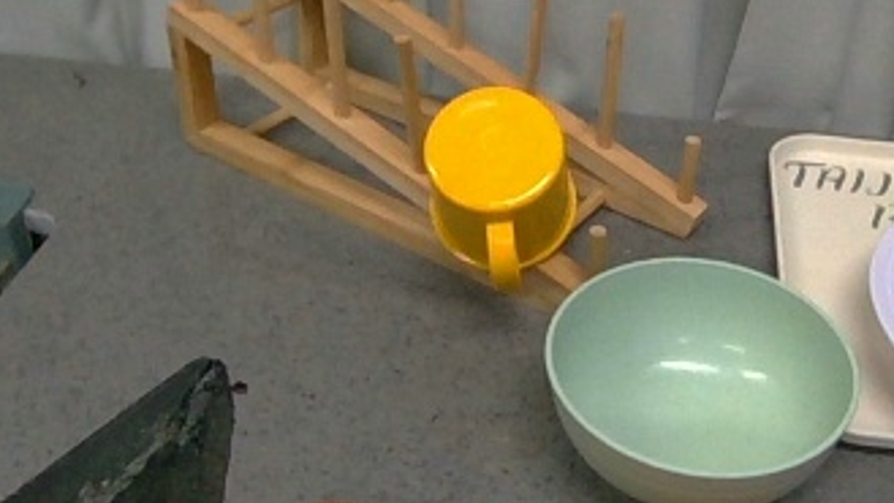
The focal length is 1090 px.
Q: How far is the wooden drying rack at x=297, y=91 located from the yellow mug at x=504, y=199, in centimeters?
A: That's roughly 17.3 centimeters.
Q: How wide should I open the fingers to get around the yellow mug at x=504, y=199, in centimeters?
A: The yellow mug at x=504, y=199: about 6.8 centimeters.
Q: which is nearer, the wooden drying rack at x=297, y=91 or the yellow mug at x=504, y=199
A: The yellow mug, by the look of it.
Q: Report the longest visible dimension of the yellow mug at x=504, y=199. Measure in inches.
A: It measures roughly 3.8 inches.
